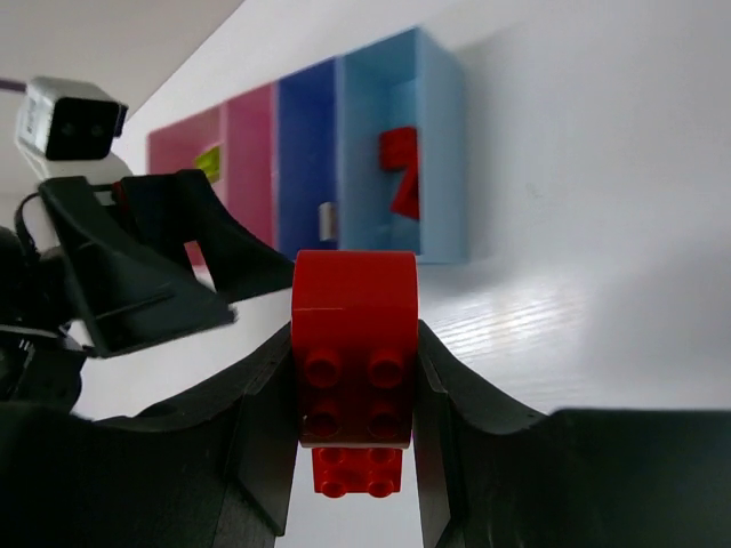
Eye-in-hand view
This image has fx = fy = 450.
### Distance of point (11, 188) from the lens?
Roughly 81.5 centimeters from the viewpoint.

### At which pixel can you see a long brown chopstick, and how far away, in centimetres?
I can't answer that: there isn't a long brown chopstick in the photo.

### Locate a red brick with one point.
(354, 297)

### Tell me the distance from the viewpoint to the red lego at (399, 147).
Looks like 37.5 centimeters.

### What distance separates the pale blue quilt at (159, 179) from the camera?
I don't see any pale blue quilt in this image.

### Please report the distance between the lens and point (511, 214).
Estimated at 34.3 centimeters.

